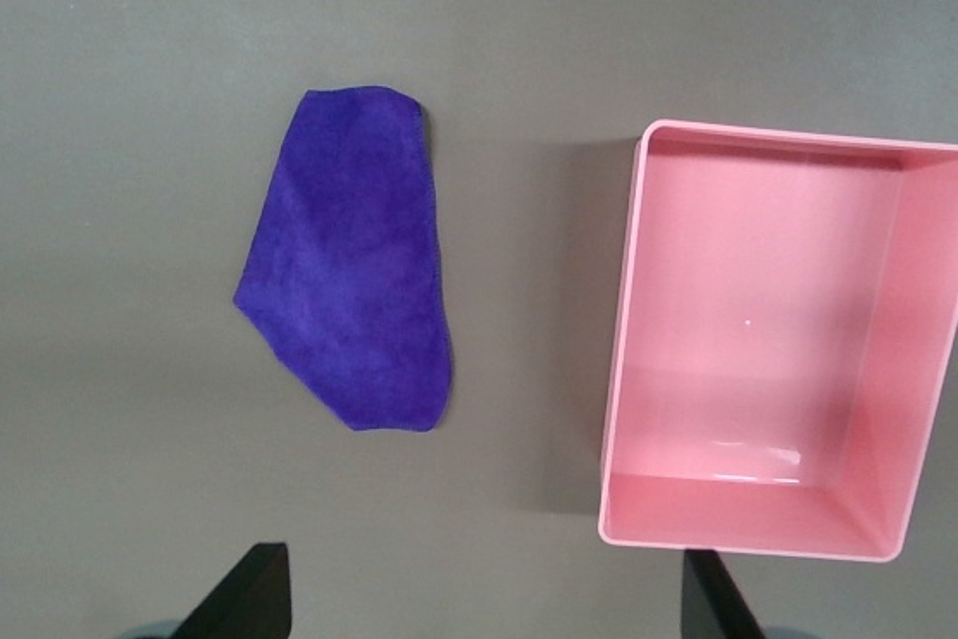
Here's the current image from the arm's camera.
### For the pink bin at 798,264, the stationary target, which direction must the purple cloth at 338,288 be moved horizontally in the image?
Right

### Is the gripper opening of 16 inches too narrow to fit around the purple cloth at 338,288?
No

